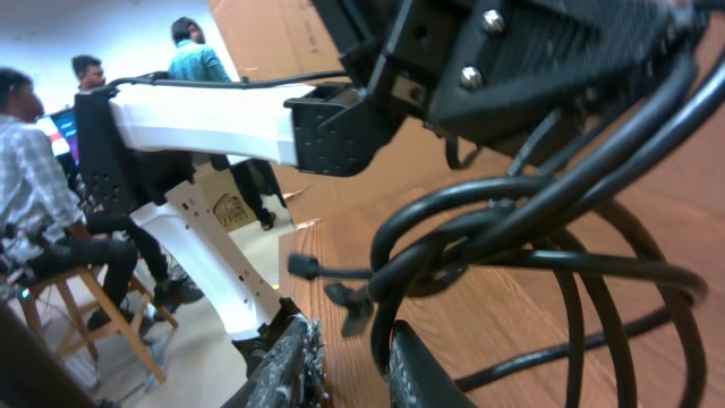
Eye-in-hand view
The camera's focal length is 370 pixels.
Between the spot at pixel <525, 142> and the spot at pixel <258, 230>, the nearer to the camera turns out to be the spot at pixel <525, 142>.
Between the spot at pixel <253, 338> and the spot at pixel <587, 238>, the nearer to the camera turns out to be the spot at pixel <253, 338>.
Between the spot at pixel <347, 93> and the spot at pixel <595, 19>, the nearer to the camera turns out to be the spot at pixel <595, 19>.
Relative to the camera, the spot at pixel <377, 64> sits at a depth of 16.1 centimetres.
